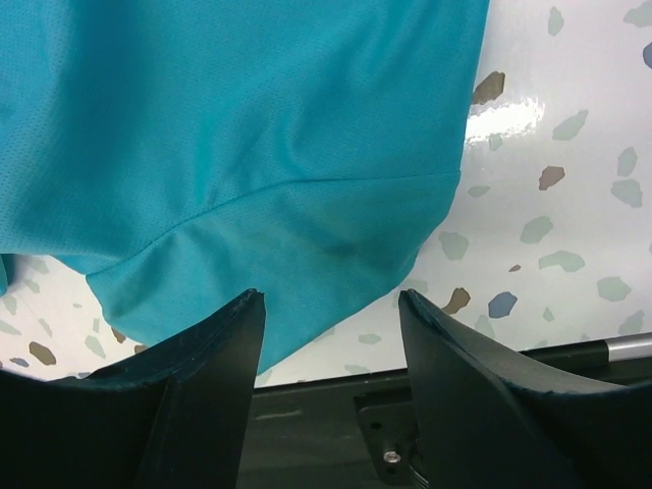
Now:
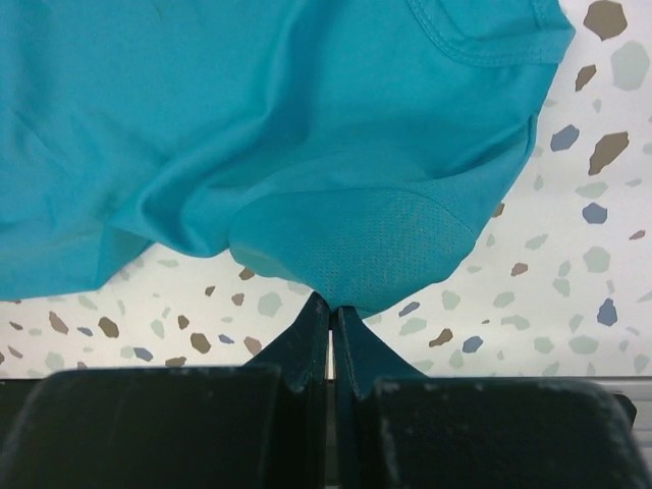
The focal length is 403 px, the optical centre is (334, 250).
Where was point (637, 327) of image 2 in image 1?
out of view
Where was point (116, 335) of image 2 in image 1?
[54, 362]
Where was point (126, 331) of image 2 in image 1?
[63, 356]
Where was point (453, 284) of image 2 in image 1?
[454, 221]
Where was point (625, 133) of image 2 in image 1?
out of view
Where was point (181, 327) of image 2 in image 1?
[120, 341]
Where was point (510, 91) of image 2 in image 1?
out of view
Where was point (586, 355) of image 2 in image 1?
out of view
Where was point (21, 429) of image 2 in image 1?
on the gripper
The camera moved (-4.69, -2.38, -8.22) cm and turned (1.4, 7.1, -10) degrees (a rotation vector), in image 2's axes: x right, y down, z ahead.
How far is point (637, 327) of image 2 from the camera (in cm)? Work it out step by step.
Same point in image 1: out of view, so can't triangulate
Depth by eye ≈ 26.5 cm
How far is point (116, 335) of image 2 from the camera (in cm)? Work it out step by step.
Same point in image 1: (54, 362)
Lens distortion: small
With the camera's turn undone = (54, 362) rotated by (-1.4, -7.1, 10) degrees = (-48, 324)
Disparity in x = -48 - 116 = -164 px
Pixels from centre = -48 - 334 = -382 px
Depth = (focal length · move right - pixels from centre · move ahead) / disparity = (403 · (-4.69) - (-382) · (-8.22)) / (-164) = (-1890.07 - 3140.04) / (-164) = -5030.11 / (-164) = 30.7 cm
